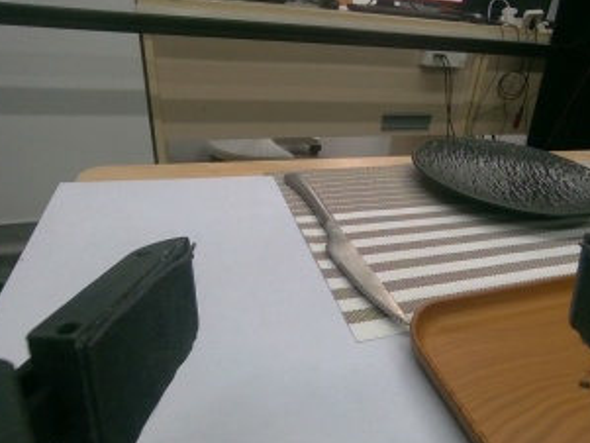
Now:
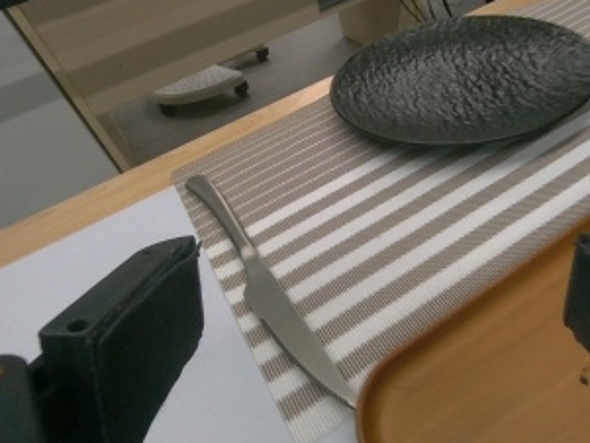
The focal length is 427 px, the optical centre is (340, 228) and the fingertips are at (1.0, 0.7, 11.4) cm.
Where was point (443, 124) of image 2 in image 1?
[494, 198]
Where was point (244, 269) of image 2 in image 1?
[326, 235]
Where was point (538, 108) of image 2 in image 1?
[566, 209]
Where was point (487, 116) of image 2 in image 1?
[527, 204]
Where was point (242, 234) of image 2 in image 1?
[327, 216]
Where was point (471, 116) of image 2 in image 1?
[515, 201]
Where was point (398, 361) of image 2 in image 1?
[446, 308]
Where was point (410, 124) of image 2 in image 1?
[469, 190]
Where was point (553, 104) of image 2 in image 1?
[579, 210]
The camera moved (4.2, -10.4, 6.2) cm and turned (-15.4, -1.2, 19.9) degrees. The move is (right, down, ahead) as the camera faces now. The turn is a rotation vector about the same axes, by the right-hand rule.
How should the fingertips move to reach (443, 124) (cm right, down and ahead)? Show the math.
In image 1: (494, 198)
Lens distortion: small
With the camera's turn undone = (494, 198) rotated by (15.4, 1.2, -19.9) degrees = (474, 21)
Disparity in y = 21 − 124 = -103 px
Pixels from centre = 21 − 228 = -207 px
Depth = (focal length × move down − pixels from centre × move ahead) ÷ disparity = (427 × (-10.4) − (-207) × 6.2) ÷ (-103) = (-4440.8 − (-1283.4)) ÷ (-103) = -3157.4 ÷ (-103) = 30.7 cm
Right of the camera = (x − centre x) × depth ÷ focal length = (443 − 340) × 30.7 ÷ 427 = 7.4 cm
Down from the camera = (y − centre y) × depth ÷ focal length = (124 − 228) × 30.7 ÷ 427 = -7.5 cm
Offset = (right, down, depth) − fingertips = (7.4, -7.5, 30.7) − (1.0, 0.7, 11.4) = (6.4, -8.2, 19.3) cm
Would the fingertips close on that exact spot? no
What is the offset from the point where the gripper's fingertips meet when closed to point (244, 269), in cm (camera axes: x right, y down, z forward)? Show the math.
In image 1: (326, 235)
Lens distortion: small
With the camera's turn undone = (326, 235) rotated by (15.4, 1.2, -19.9) degrees = (318, 123)
Disparity in y = 123 − 269 = -146 px
Pixels from centre = 123 − 228 = -105 px
Depth = (focal length × move down − pixels from centre × move ahead) ÷ disparity = (427 × (-10.4) − (-105) × 6.2) ÷ (-146) = (-4440.8 − (-651)) ÷ (-146) = -3789.8 ÷ (-146) = 26.0 cm
Right of the camera = (x − centre x) × depth ÷ focal length = (244 − 340) × 26.0 ÷ 427 = -5.8 cm
Down from the camera = (y − centre y) × depth ÷ focal length = (269 − 228) × 26.0 ÷ 427 = 2.5 cm
Offset = (right, down, depth) − fingertips = (-5.8, 2.5, 26.0) − (1.0, 0.7, 11.4) = (-6.8, 1.8, 14.6) cm
Would the fingertips close on that exact spot? no
